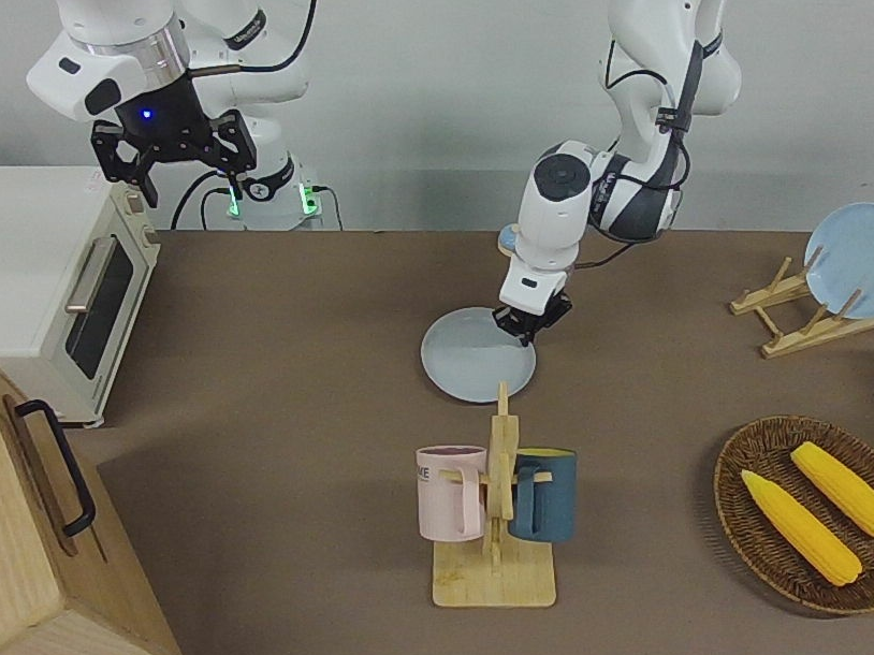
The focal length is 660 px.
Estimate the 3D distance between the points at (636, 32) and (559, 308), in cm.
39.9
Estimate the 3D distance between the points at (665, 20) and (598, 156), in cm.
17.4
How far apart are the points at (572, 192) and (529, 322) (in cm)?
27.6
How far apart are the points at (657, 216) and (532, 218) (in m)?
0.167
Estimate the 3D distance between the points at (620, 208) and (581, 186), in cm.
8.7
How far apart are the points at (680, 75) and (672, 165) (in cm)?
10.8
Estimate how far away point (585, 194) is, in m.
0.801
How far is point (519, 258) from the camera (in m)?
0.900
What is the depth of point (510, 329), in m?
1.028
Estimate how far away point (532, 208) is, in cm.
81.9
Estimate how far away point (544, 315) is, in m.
1.015
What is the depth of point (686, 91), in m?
0.823
